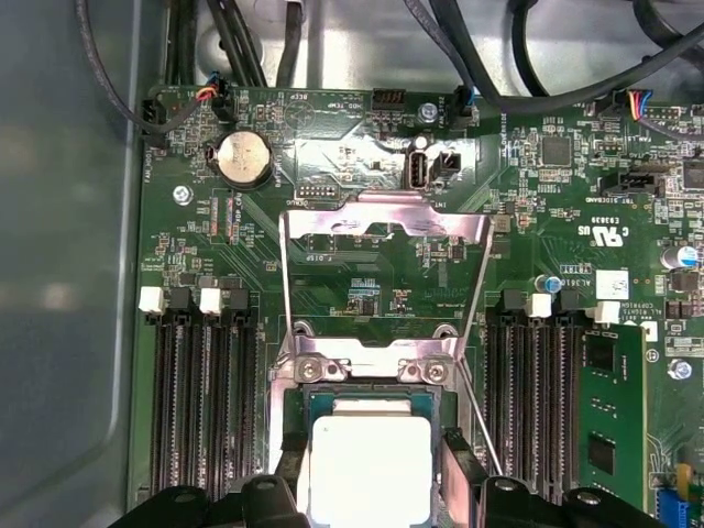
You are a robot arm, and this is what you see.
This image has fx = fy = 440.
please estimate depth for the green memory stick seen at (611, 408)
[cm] Roughly 14.6 centimetres from the viewpoint.
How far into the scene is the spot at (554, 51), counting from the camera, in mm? Roughly 189 millimetres from the viewpoint.
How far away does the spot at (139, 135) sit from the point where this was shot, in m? It's 0.163 metres away.
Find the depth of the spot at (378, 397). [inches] About 6.3 inches from the camera.
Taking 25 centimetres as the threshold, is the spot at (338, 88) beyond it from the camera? no
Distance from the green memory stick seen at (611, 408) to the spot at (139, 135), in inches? It comes to 7.6 inches.
